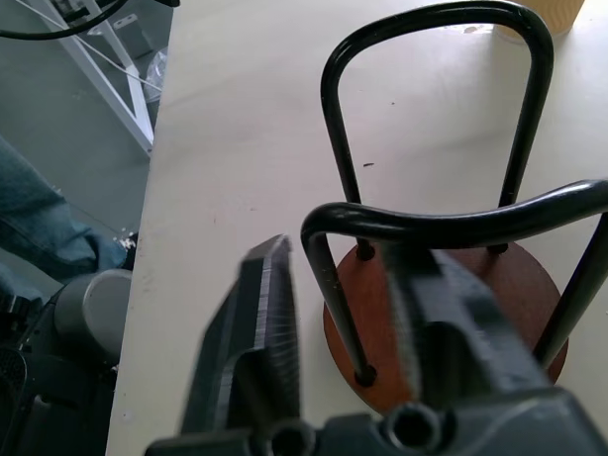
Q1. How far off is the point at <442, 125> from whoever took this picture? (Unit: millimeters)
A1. around 248 millimeters

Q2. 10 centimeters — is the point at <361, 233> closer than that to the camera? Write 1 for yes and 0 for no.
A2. 1

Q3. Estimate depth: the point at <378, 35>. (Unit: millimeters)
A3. around 105 millimeters

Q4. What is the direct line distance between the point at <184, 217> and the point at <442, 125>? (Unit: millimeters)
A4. around 175 millimeters

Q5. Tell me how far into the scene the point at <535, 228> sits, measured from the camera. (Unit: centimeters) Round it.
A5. around 6 centimeters

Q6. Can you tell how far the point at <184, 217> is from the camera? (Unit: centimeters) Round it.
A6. around 25 centimeters

